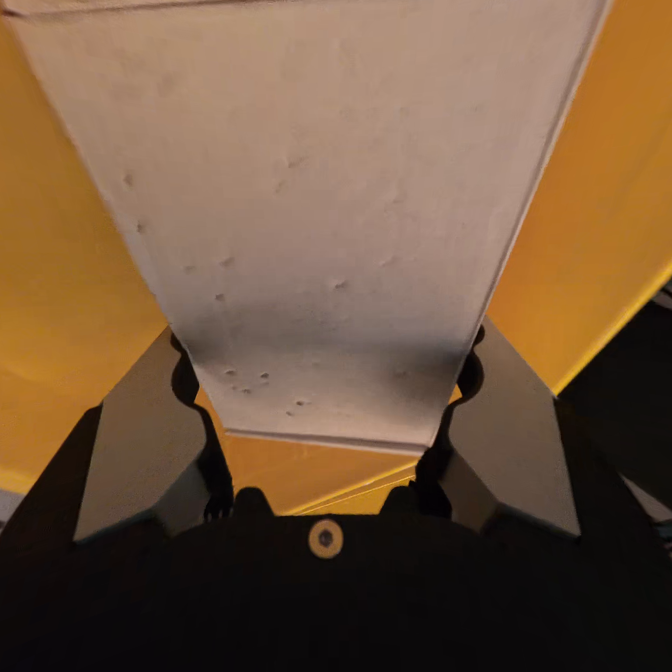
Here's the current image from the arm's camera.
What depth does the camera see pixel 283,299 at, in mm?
About 88 millimeters.
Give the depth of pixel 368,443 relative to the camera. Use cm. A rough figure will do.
About 14 centimeters.
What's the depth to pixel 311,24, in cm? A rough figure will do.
About 5 centimeters.
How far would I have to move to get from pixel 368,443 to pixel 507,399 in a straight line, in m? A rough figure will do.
About 0.07 meters.
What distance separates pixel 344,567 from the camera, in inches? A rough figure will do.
About 2 inches.
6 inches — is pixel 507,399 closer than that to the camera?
Yep.
